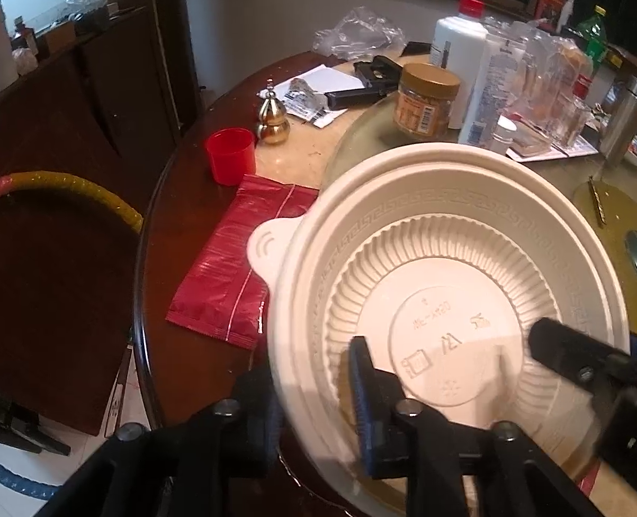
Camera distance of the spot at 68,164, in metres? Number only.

0.727

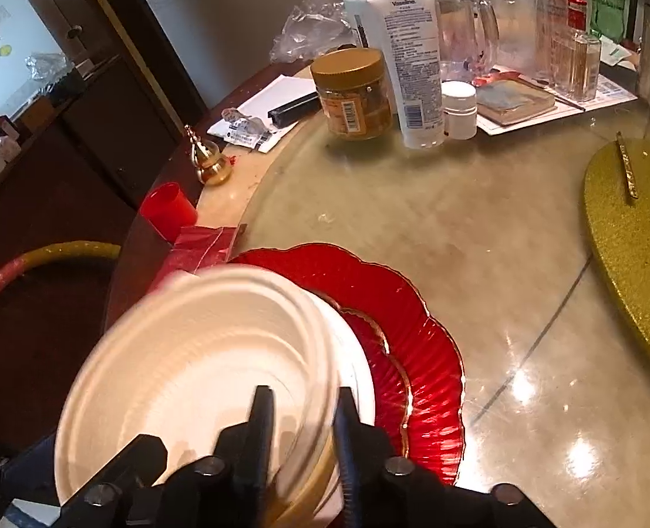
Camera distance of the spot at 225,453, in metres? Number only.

0.083

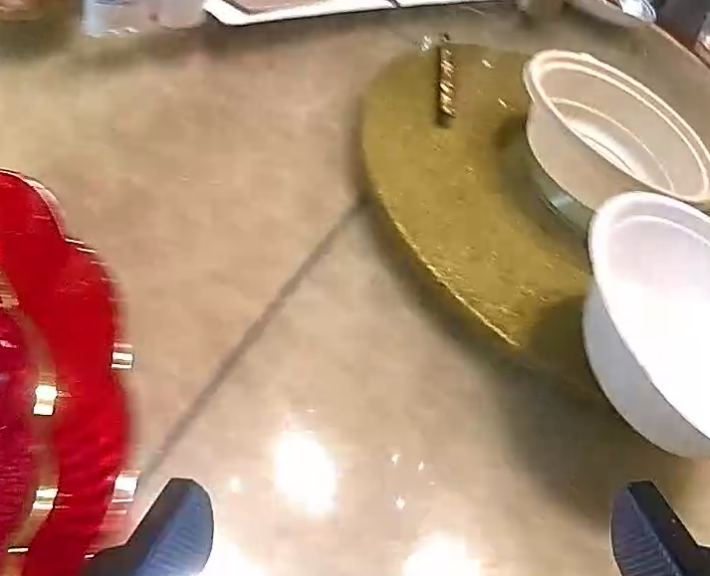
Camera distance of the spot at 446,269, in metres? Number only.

0.297

